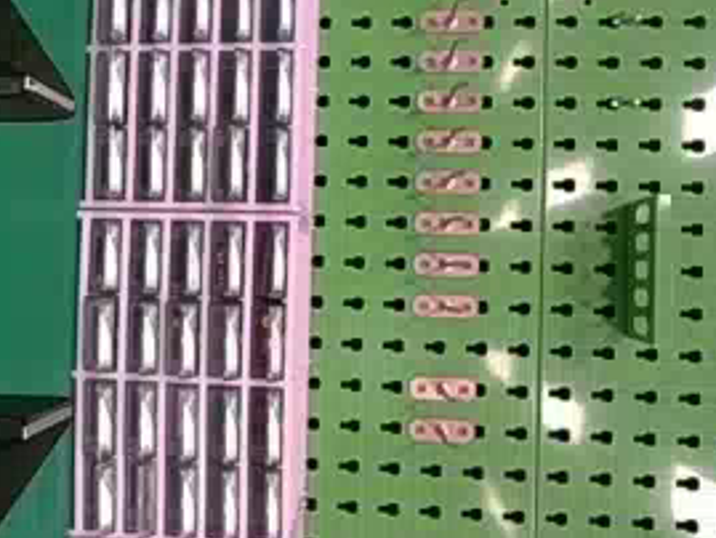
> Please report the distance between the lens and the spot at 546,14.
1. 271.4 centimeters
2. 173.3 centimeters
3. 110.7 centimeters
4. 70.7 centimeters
4.
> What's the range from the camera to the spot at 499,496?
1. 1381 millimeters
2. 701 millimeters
2.
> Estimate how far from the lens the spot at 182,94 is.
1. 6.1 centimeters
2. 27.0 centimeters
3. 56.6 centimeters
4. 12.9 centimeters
3.
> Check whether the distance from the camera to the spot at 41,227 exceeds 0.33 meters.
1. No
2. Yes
2.
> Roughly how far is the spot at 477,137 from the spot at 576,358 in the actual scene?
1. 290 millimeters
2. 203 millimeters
1.
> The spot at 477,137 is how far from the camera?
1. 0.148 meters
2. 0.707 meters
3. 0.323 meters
2.
